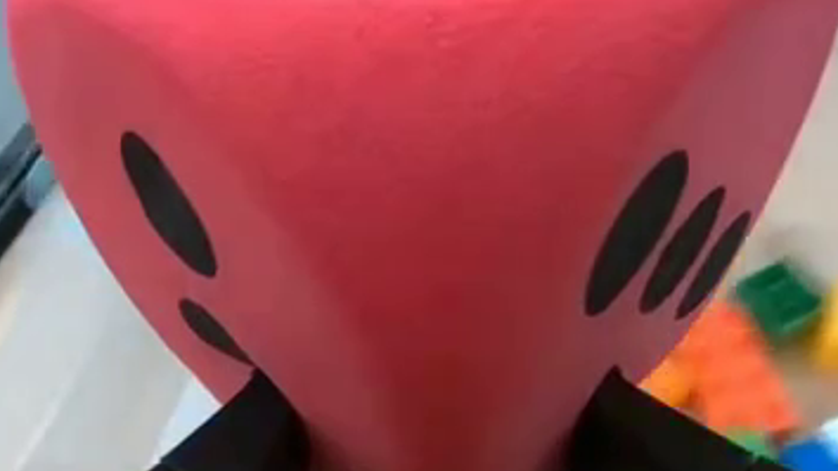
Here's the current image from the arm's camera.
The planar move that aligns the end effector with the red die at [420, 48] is 1 centimetre to the left and 5 centimetres up.
